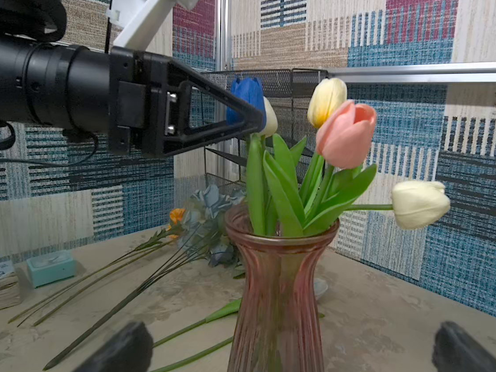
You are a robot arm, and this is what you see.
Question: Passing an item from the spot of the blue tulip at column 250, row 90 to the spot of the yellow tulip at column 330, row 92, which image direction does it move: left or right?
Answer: right

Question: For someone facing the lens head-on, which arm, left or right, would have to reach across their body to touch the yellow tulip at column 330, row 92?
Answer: right

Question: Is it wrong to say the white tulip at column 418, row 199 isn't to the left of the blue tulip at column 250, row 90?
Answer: no

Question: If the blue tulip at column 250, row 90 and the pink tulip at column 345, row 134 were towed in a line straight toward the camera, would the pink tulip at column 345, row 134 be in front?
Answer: yes

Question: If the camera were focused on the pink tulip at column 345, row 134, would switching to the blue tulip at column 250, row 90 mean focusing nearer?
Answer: no

